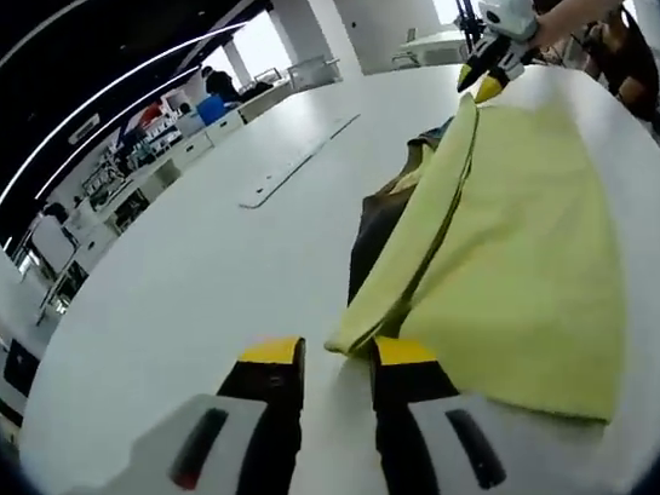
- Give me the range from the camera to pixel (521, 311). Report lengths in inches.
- 4.4 in or so.
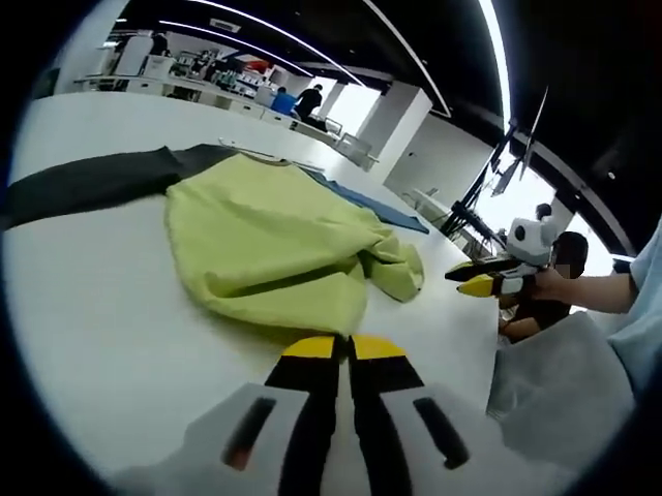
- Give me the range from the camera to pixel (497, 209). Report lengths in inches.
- 130.9 in or so.
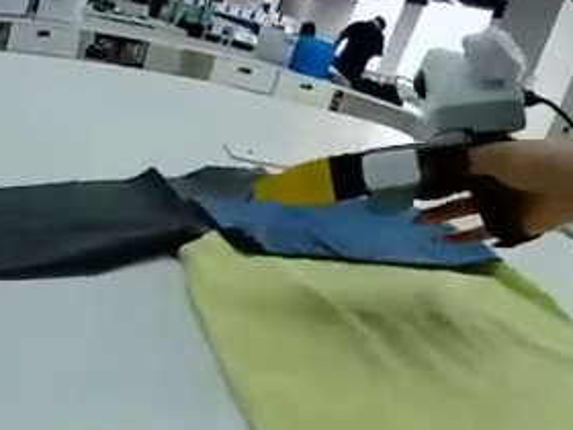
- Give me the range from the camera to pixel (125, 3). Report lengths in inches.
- 187.0 in or so.
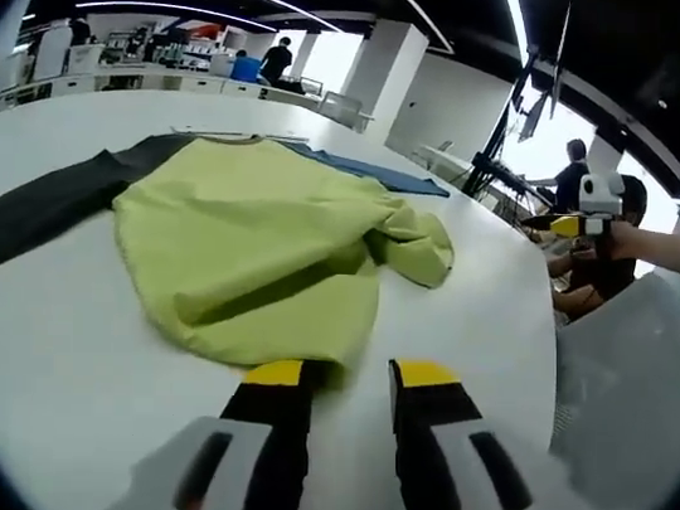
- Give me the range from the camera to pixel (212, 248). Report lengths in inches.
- 6.3 in or so.
